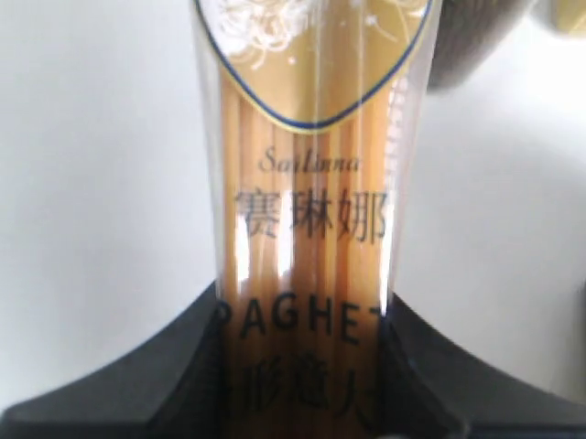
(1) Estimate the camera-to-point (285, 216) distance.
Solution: I'd estimate 3.4 inches.
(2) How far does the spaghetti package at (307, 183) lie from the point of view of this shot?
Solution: 3.3 inches from the camera.
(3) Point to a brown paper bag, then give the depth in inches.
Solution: No brown paper bag in view, so I can't say.
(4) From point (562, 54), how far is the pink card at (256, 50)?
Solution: I can't answer that: there isn't a pink card in the photo.
